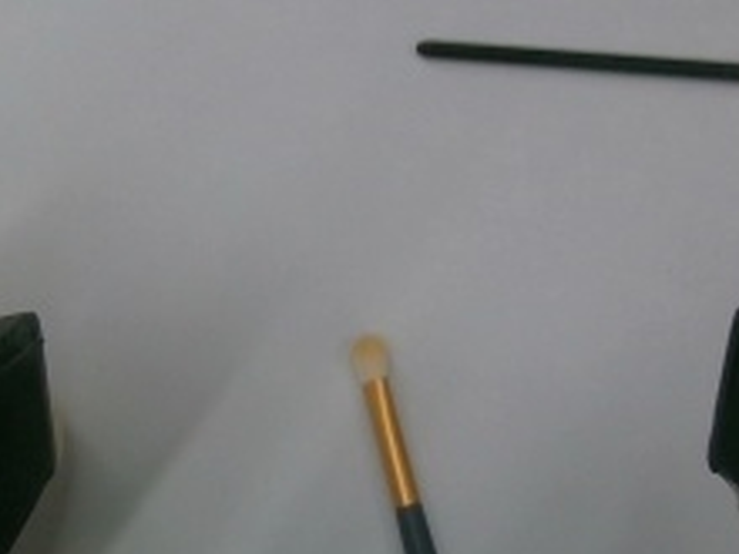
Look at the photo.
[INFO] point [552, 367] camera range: 8 in
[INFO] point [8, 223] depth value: 9 in
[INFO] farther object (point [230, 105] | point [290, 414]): point [230, 105]
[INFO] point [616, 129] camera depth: 10 in
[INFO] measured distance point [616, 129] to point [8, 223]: 8 in
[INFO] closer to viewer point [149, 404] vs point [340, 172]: point [149, 404]
